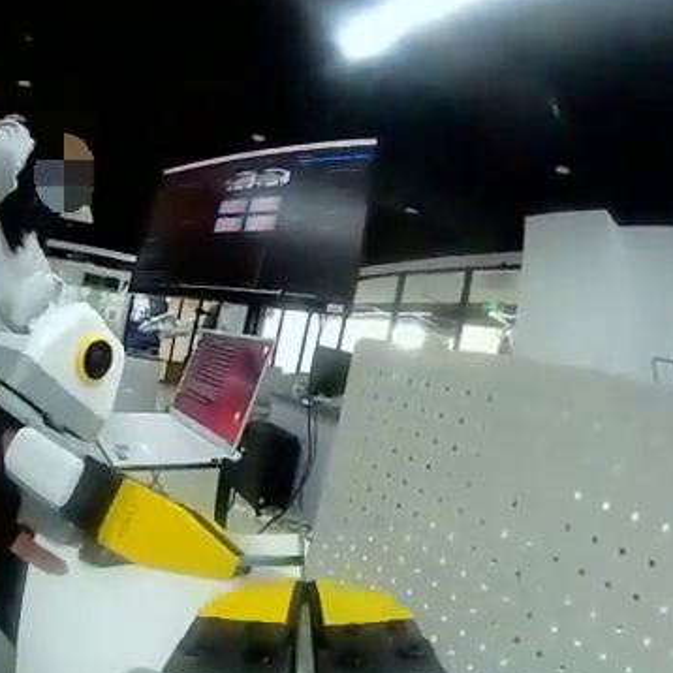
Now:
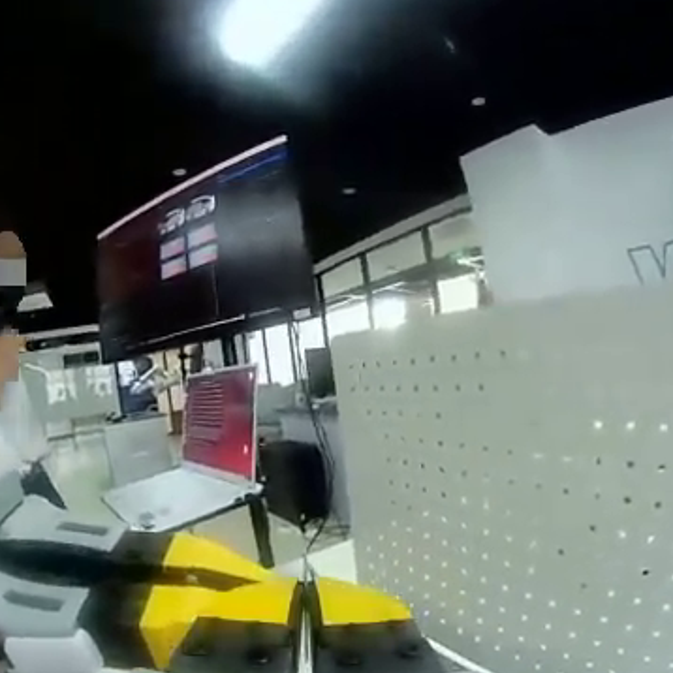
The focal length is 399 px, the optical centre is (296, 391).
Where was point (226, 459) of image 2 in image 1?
[215, 421]
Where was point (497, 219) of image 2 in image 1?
[543, 284]
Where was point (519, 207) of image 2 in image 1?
[566, 283]
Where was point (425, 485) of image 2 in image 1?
[401, 504]
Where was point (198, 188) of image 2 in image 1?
[276, 160]
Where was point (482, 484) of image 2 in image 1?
[455, 518]
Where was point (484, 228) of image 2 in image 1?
[526, 289]
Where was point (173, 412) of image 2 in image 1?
[171, 361]
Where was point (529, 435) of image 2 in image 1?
[513, 487]
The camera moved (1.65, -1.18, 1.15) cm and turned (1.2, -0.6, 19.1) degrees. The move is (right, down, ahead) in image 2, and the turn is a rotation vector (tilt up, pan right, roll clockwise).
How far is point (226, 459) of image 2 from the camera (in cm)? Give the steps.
Match in image 1: (215, 421)
Lens distortion: small
Without the rotation = (215, 421) rotated by (-1.2, 0.6, -19.1) degrees = (235, 453)
Parallax in x = 235 − 226 = 9 px, too small to triangulate
Depth by eye ≈ 83.2 cm
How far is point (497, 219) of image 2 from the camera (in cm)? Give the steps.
Match in image 1: (543, 284)
Lens distortion: too large to triangulate
Depth by eye ≈ 242.0 cm
